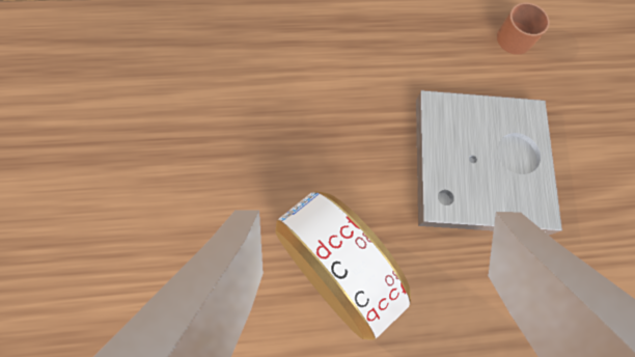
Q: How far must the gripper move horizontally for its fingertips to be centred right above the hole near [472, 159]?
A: Around 5 in
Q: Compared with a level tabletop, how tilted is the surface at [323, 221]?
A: Around 29 deg
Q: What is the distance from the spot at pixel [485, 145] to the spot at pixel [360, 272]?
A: Around 6 in
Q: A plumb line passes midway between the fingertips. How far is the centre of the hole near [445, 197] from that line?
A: Around 4 in
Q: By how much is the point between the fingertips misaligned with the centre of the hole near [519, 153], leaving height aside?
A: Around 6 in
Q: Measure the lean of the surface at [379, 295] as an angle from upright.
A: Around 54 deg
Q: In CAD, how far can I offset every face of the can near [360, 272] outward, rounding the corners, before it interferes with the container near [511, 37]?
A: Around 8 in
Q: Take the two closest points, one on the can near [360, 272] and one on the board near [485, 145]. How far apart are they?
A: Around 2 in
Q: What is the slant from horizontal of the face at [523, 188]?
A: Around 0 deg
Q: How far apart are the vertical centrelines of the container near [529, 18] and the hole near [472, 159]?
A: Around 5 in
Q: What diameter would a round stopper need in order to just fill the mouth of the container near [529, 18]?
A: Around 1 in
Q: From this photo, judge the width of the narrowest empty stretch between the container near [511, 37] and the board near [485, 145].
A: Around 2 in
